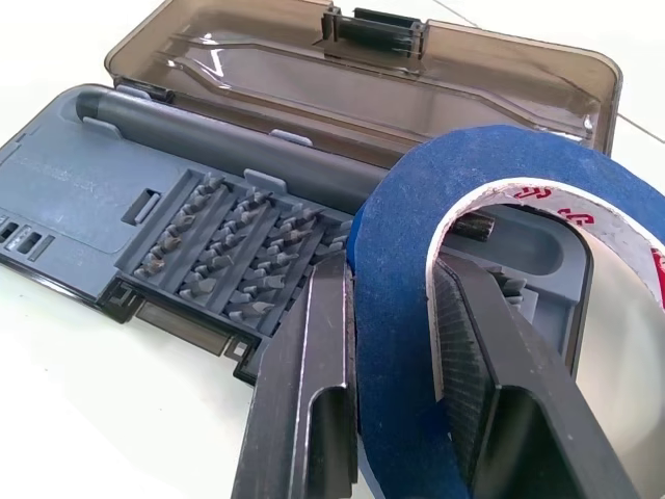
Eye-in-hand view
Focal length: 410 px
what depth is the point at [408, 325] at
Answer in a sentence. The distance between the lens and the point at [408, 325] is 8.4 cm.
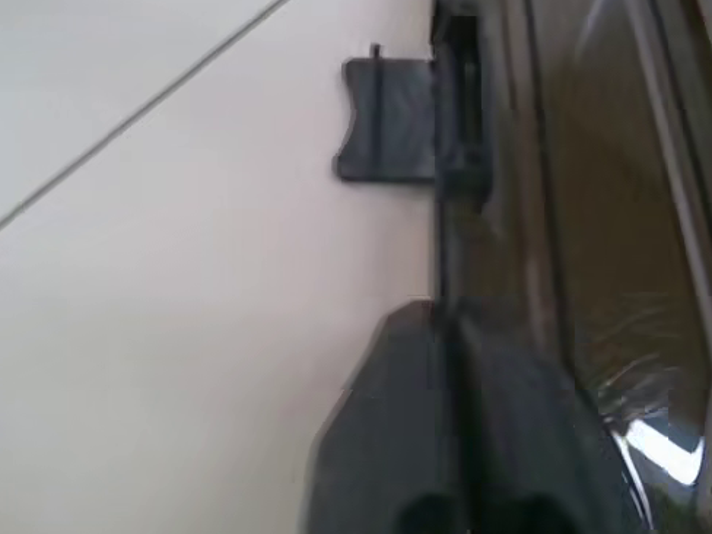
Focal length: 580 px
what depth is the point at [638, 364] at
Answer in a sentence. The distance between the lens and the point at [638, 364] is 9.4 cm.
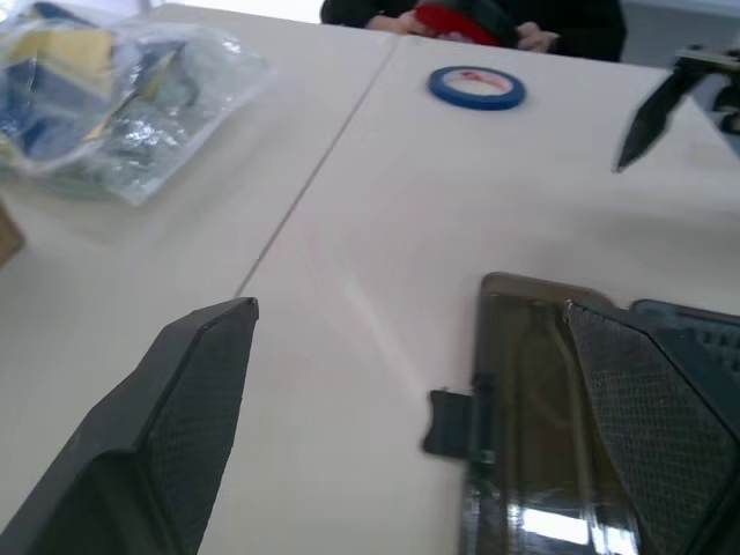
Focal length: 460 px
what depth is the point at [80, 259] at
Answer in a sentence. The distance between the lens and the point at [80, 259] is 28.2 cm.
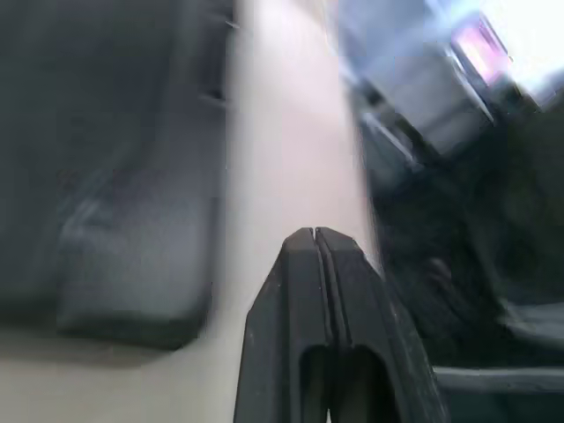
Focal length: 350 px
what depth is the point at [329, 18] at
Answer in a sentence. The distance between the lens and the point at [329, 18] is 30.7 cm.
